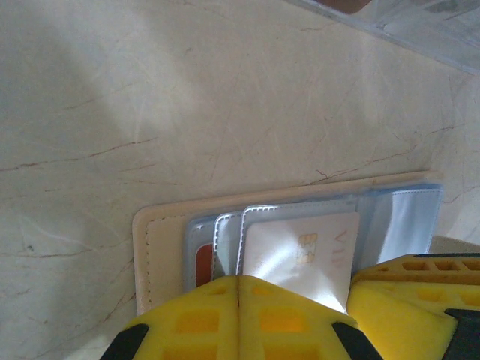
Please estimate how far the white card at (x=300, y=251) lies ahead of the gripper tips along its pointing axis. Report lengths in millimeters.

Something like 19 mm.

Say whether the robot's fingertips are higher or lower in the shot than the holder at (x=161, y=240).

The robot's fingertips are lower in the shot.

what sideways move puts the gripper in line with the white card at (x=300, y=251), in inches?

For the white card at (x=300, y=251): 0.9 in to the right.

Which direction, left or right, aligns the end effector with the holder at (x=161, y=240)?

Left for the holder at (x=161, y=240).

